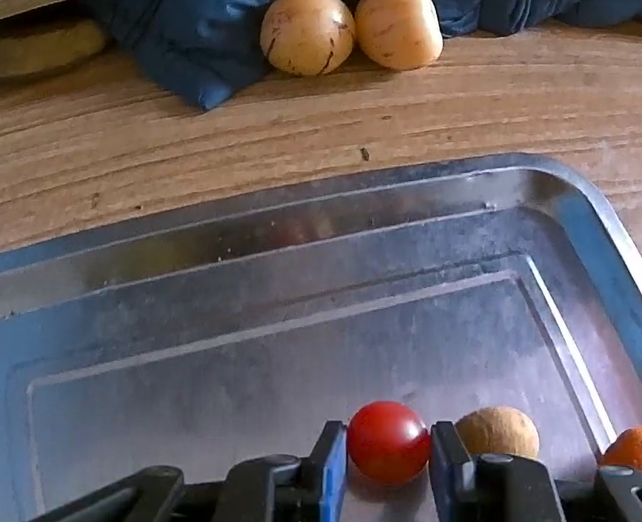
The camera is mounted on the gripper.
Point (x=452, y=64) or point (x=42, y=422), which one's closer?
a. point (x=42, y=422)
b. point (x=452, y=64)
a
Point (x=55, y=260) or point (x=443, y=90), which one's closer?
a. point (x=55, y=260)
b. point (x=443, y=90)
a
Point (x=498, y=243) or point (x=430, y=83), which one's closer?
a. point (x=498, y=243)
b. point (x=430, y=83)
a
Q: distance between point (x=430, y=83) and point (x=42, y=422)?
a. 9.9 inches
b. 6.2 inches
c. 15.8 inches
a
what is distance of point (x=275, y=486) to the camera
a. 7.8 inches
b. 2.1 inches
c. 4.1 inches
c
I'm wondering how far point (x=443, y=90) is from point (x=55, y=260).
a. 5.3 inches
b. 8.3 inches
b
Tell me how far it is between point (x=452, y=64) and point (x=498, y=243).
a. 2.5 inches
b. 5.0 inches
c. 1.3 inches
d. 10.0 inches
b
